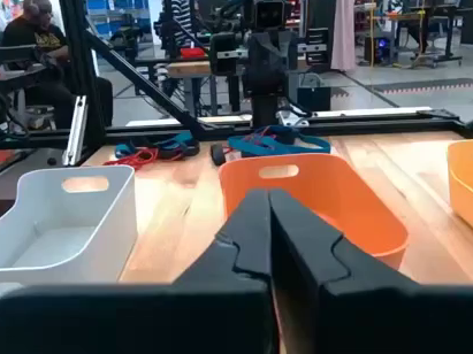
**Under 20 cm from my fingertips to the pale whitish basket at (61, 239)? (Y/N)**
N.

